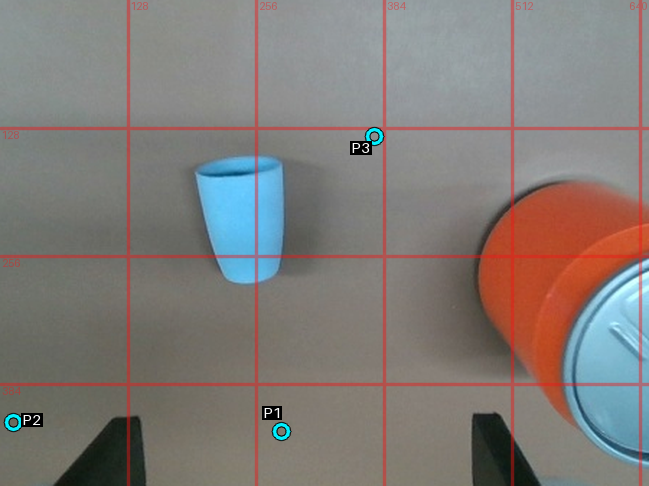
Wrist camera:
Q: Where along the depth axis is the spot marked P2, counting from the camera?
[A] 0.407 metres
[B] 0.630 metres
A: B
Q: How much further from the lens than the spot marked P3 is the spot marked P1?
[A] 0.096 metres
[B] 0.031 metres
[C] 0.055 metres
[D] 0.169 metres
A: A
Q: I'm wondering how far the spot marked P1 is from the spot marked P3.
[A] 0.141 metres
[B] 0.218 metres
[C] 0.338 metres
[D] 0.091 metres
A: C
